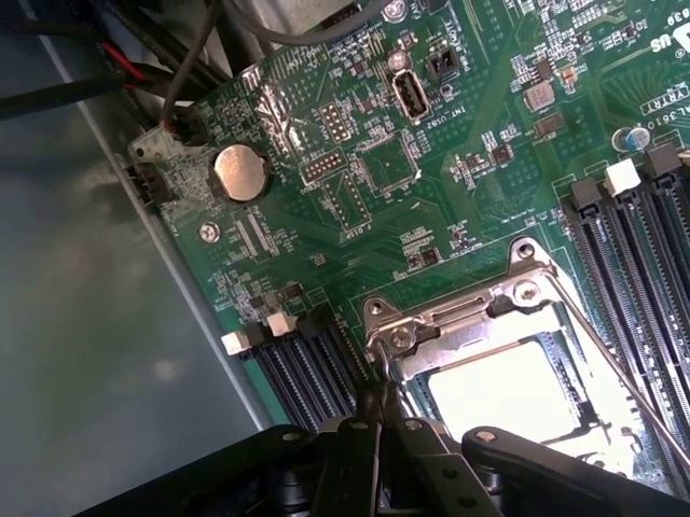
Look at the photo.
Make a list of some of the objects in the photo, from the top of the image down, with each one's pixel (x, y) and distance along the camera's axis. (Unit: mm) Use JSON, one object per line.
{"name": "black cable", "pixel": [168, 50], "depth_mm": 155}
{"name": "metal screw", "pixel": [398, 60], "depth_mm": 126}
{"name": "black cable", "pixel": [177, 80], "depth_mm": 124}
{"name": "internal USB port", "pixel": [408, 88], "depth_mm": 127}
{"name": "black cable", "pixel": [65, 94], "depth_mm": 117}
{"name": "cylindrical capacitor", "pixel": [635, 139], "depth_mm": 121}
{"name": "green motherboard", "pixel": [404, 155], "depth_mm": 144}
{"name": "metal screw", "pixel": [209, 233], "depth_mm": 166}
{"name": "metal screw", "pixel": [526, 250], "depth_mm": 144}
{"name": "black RAM slot", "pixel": [603, 268], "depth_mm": 138}
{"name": "metal screw", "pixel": [524, 291], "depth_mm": 142}
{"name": "metal screw", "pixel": [375, 308], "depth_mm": 161}
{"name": "metal CPU socket bracket", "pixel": [496, 316], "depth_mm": 145}
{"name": "metal screw", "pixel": [401, 337], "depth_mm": 156}

